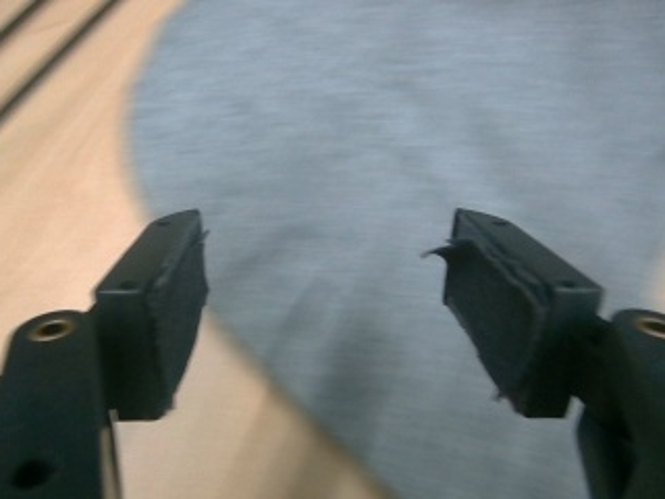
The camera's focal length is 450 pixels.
Q1. Work out how far the spot at (360, 263) is from the camera's viewpoint. Measure in centimetres.
A1. Looks like 15.5 cm.

Q2. How far is the spot at (570, 258) from me, looking through this camera, in centimetres?
A2. 16.1 cm, roughly.

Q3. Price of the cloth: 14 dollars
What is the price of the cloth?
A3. 14 dollars

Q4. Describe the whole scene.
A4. Two dark gripper fingers reach in from the left and right sides, held apart. Beyond them, a piece of grey-blue fabric lies on a light, wood-coloured surface. A pair of dark lines crosses the top left corner.

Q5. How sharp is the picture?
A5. It is soft overall, with the fabric and the surface beneath it looking blurry.

Q6. What's the length of the vector from the point at pixel (435, 156) to the spot at (190, 21), in centimetres?
A6. 12.8 cm or so.

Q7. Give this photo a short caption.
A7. Open gripper above grey fabric

Q8. Which is nearer to the camera, would you say: the point at pixel (435, 156) or the spot at (28, 285)?
A8. It looks like the spot at (28, 285) is nearer.

